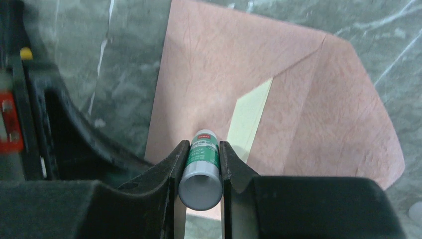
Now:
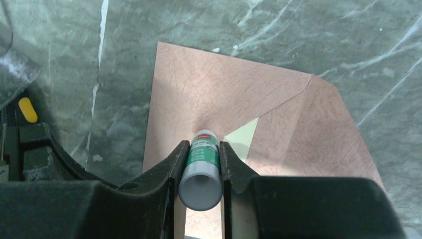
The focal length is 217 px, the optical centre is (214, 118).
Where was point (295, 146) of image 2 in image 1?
[309, 109]
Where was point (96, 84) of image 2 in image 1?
[105, 40]
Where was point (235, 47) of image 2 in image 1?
[250, 4]
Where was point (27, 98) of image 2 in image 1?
[28, 49]
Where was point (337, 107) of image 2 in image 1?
[351, 68]
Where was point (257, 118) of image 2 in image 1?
[271, 78]
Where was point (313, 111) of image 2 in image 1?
[327, 72]
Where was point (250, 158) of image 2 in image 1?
[262, 123]
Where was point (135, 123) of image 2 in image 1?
[143, 83]
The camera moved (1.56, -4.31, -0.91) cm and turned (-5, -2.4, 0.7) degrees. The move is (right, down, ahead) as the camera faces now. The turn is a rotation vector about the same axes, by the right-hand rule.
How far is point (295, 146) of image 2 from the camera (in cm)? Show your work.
Match in image 1: (309, 109)
Lens distortion: small
With the camera's turn undone = (309, 109) rotated by (5, 2.4, -0.7) degrees = (321, 88)
Disparity in y = 88 - 146 = -58 px
Pixels from centre = 88 - 118 = -30 px
Depth = (focal length * move down - pixels from centre * move ahead) / disparity = (217 * (-4.31) - (-30) * (-0.91)) / (-58) = (-935.27 - 27.3) / (-58) = -962.57 / (-58) = 16.6 cm
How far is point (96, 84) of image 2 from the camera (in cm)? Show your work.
Match in image 1: (105, 40)
Lens distortion: small
With the camera's turn undone = (105, 40) rotated by (5, 2.4, -0.7) degrees = (111, 21)
Disparity in y = 21 - 84 = -63 px
Pixels from centre = 21 - 118 = -97 px
Depth = (focal length * move down - pixels from centre * move ahead) / disparity = (217 * (-4.31) - (-97) * (-0.91)) / (-63) = (-935.27 - 88.27) / (-63) = -1023.54 / (-63) = 16.2 cm
